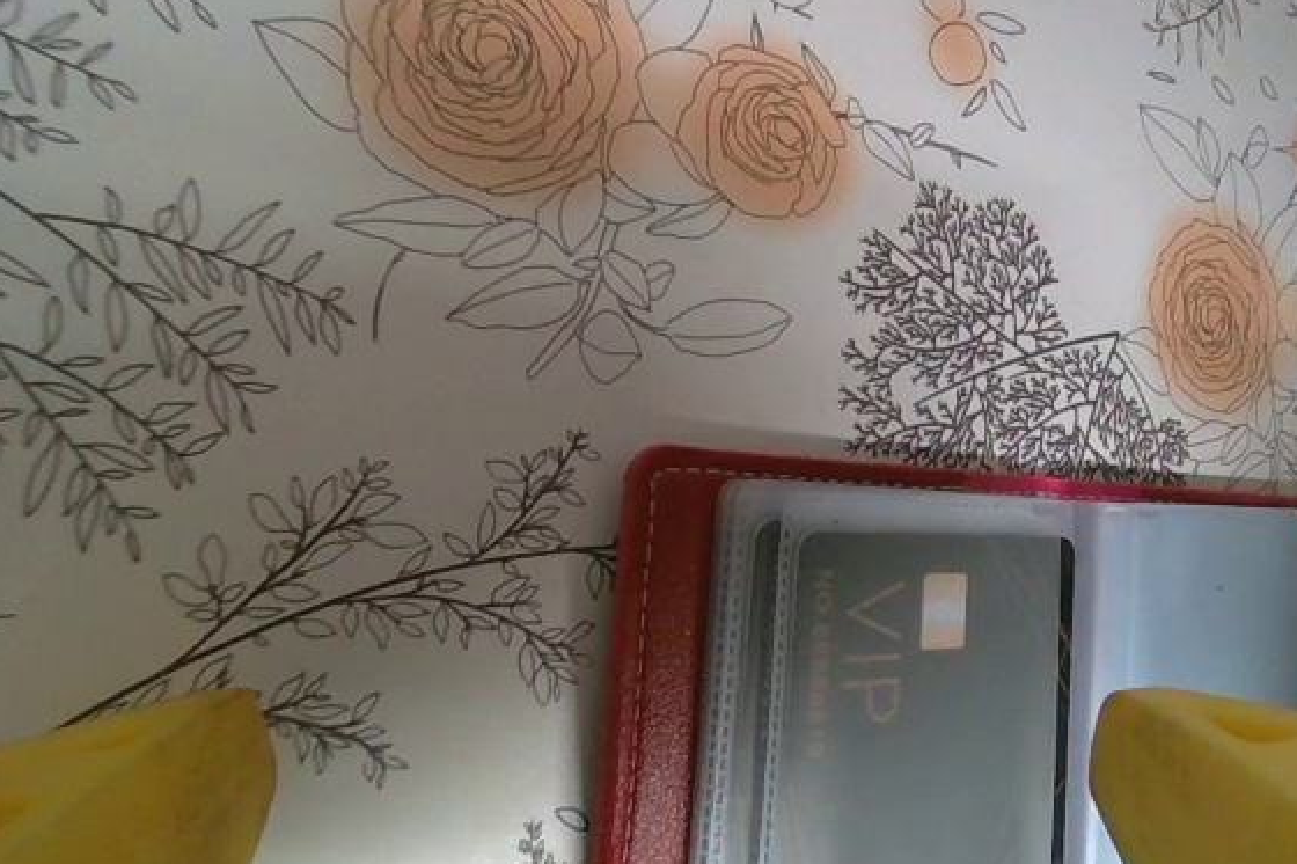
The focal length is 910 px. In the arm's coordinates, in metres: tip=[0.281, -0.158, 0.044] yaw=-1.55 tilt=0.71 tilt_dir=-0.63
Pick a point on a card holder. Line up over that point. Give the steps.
Card holder: at (647, 767)
Where the gripper would land: (619, 676)
Gap right in the picture ≈ 0.004 m
Gap up in the picture ≈ -0.012 m
Picture right, in the arm's axes = (cos(yaw), sin(yaw)) = (cos(-1.55), sin(-1.55)) = (0.021, -1.000)
Picture up, in the arm's axes = (-sin(yaw), cos(yaw)) = (1.000, 0.021)
Move = gap right * picture right + gap up * picture up = 0.004 * (0.021, -1.000) + (-0.012) * (1.000, 0.021) = (-0.012, -0.004) m
Target = tip + move = (0.281, -0.158) + (-0.012, -0.004) = (0.269, -0.162) m
Distance to move = sqrt((-0.012)^2 + (-0.004)^2) = 0.013 m
Lined up before moving (within 0.02 m)? 0.013 < 0.02, so yes
